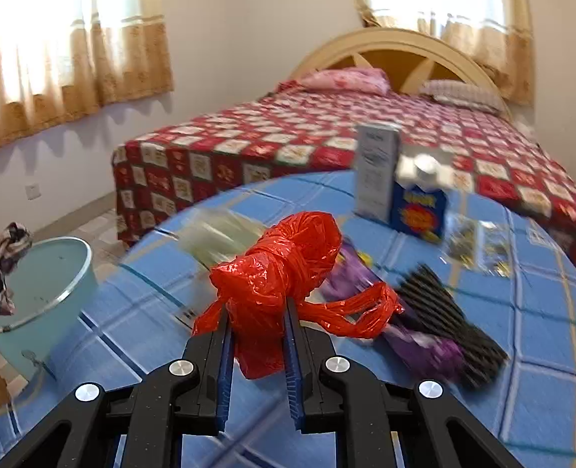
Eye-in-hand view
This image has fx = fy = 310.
The surface at [244, 158] or the rag at [6, 254], farther from camera? Return JSON.
Answer: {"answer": "surface at [244, 158]"}
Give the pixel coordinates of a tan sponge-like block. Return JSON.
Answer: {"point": null}
Give a pixel on the blue carton, and its distance along the optical axis in cm. Return JSON.
Answer: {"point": [420, 204], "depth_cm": 36}
What's the z-distance of the knotted red plastic bag from the camera? Use cm. No need to be exact. Return JSON.
Answer: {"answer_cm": 12}
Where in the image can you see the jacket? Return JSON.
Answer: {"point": null}
